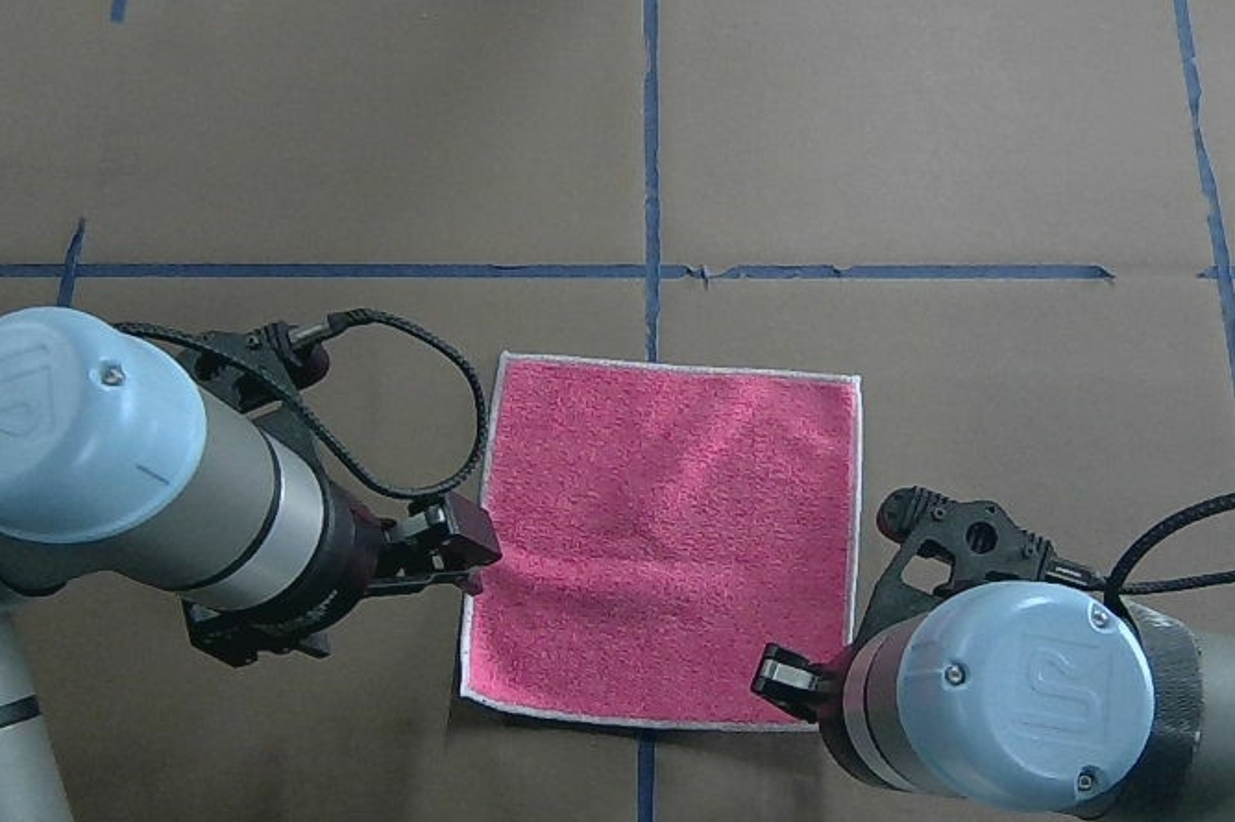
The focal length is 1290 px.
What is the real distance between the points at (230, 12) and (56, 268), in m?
0.235
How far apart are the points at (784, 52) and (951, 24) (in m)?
0.127
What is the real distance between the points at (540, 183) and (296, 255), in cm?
17.7
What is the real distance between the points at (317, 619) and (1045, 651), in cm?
32.5
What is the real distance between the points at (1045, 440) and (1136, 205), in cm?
19.7
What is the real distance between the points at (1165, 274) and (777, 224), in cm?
27.1
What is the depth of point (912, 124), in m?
0.941
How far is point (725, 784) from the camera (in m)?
0.779
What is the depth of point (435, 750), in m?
0.785
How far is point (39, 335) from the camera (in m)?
0.422
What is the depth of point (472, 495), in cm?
83.6
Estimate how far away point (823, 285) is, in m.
0.895
